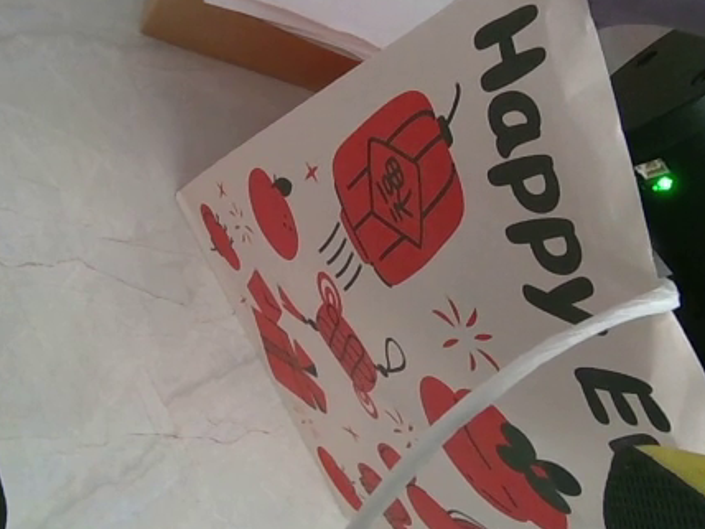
Let me know the depth of pixel 213,510. [m]
0.335 m

Let me know the depth of pixel 33,287. [m]
0.301 m

Let me know the depth of pixel 94,318. [m]
0.314 m

